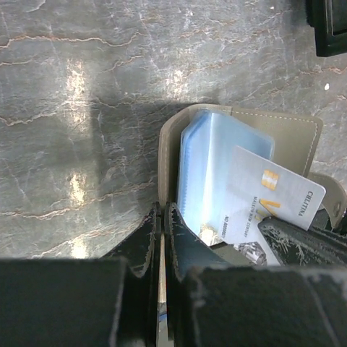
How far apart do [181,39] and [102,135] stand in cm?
7.3

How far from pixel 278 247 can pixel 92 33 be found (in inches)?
6.05

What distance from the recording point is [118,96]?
15.9 centimetres

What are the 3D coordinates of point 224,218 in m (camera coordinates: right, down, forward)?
(0.034, 0.031, 0.192)

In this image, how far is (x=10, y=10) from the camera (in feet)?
0.387

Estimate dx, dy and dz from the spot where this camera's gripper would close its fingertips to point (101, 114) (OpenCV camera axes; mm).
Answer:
(-35, -53, 9)

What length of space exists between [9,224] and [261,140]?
14.7 cm

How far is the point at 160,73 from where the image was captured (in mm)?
169

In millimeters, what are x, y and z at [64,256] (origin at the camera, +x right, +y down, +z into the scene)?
(-70, 53, 179)

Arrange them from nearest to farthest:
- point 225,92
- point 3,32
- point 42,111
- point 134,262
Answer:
point 134,262 < point 3,32 < point 42,111 < point 225,92

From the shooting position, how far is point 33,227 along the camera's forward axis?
0.526ft

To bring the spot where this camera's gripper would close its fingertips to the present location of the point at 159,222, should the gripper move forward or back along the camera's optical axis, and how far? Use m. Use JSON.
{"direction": "back", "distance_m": 0.032}

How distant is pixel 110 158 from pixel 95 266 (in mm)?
143

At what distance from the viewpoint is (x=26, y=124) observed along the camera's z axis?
0.138 metres

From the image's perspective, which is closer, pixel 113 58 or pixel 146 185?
pixel 113 58

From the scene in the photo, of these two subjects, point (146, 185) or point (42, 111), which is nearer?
point (42, 111)

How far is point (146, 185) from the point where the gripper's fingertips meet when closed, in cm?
4.9

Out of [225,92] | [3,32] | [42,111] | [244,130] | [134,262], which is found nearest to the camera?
[134,262]

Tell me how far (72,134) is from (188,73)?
0.266ft

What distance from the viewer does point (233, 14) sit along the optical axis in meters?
0.182

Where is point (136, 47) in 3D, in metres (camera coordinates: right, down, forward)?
(-0.020, -0.069, 0.154)

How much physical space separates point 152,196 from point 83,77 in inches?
3.64

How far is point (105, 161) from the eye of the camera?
17.0 centimetres

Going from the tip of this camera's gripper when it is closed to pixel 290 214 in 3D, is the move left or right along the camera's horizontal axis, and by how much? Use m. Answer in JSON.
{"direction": "right", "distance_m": 0.070}

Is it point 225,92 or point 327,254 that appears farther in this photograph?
point 225,92

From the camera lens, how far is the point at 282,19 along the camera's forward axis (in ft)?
0.680

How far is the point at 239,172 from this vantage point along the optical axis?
168 mm
